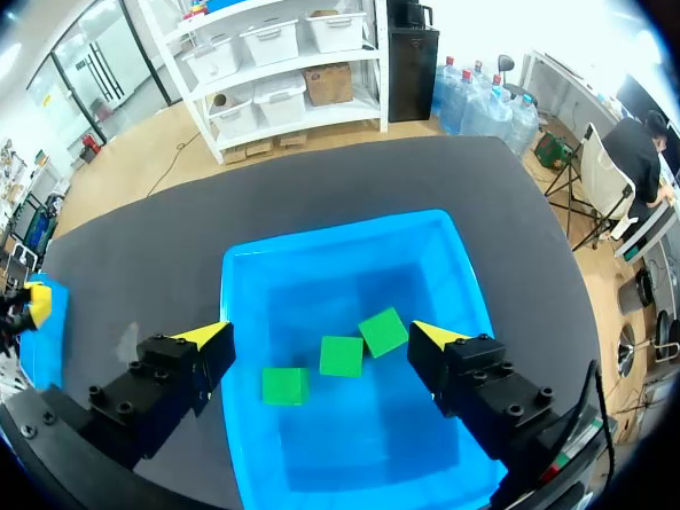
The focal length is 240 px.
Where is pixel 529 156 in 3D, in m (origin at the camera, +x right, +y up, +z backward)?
(1.264, 0.624, -1.140)

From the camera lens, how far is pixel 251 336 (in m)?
0.170

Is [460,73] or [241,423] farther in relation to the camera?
[460,73]

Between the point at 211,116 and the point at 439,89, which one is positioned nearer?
the point at 211,116

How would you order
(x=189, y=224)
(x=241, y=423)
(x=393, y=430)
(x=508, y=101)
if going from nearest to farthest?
(x=241, y=423) → (x=393, y=430) → (x=189, y=224) → (x=508, y=101)

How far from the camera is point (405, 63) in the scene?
1.035 meters

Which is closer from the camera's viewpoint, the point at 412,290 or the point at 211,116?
the point at 412,290

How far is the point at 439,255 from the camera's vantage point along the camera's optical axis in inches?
6.78

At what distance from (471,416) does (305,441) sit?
16.6 cm

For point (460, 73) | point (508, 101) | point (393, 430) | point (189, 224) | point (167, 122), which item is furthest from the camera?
point (167, 122)

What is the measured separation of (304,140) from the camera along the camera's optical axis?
1365 millimetres

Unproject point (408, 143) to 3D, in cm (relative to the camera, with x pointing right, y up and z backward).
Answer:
(9.7, 15.3, -30.3)

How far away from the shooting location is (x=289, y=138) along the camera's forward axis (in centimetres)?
137.3

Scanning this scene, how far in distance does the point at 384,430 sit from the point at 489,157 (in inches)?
14.17

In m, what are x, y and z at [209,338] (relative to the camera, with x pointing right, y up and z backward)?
(-0.052, -0.034, -0.083)

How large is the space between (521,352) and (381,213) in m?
0.210

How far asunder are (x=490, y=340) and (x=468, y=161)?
289 millimetres

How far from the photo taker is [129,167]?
1665mm

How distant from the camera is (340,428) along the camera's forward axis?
0.539ft

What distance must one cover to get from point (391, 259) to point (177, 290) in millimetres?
238

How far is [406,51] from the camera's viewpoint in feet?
3.148

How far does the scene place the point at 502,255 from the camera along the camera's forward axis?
0.220m

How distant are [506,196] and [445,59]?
153.9cm
